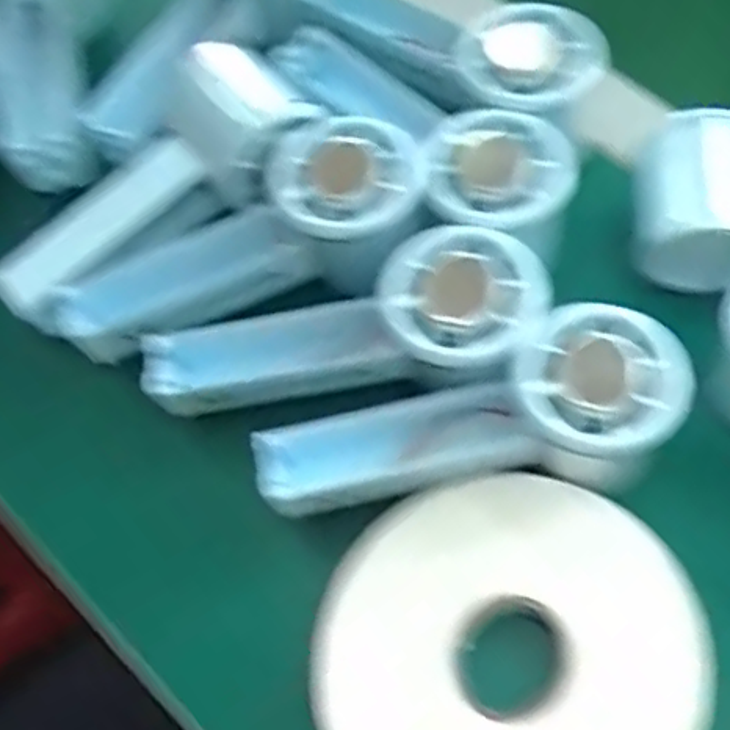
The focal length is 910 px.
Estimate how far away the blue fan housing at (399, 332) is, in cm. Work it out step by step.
Endpoints: (144, 355), (552, 289)
True size ~ 16.1 cm
Apparent size = sqrt((552 - 144)**2 + (355 - 289)**2) = 413 px
Depth = focal length * true size / apparent size = 910 * 16.1 / 413 = 35.5 cm
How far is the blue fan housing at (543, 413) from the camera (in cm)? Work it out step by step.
Endpoints: (252, 435), (693, 399)
True size ~ 16.7 cm
Apparent size = sqrt((693 - 252)**2 + (435 - 399)**2) = 442 px
Depth = focal length * true size / apparent size = 910 * 16.7 / 442 = 34.4 cm
